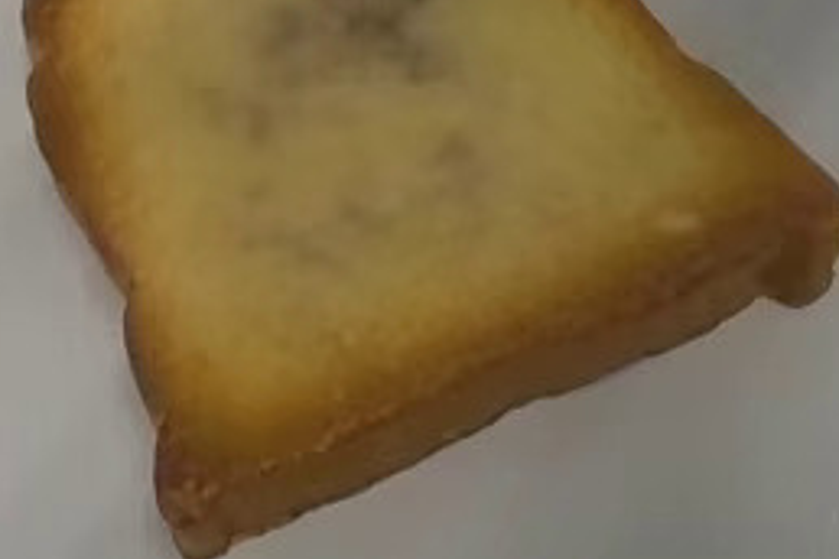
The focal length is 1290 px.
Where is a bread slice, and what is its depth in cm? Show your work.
Location: (401, 206)
Edge pixels: (97, 253), (651, 17)
Span in the image = sqrt((651 - 97)^2 + (253 - 17)^2) = 602 px
Real span: about 10.1 cm
Depth = focal length * real span / span in the image = 1290 * 10.1 / 602 = 21.6 cm
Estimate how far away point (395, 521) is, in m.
0.18
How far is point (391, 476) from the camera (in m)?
0.19
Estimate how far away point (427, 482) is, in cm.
18.6
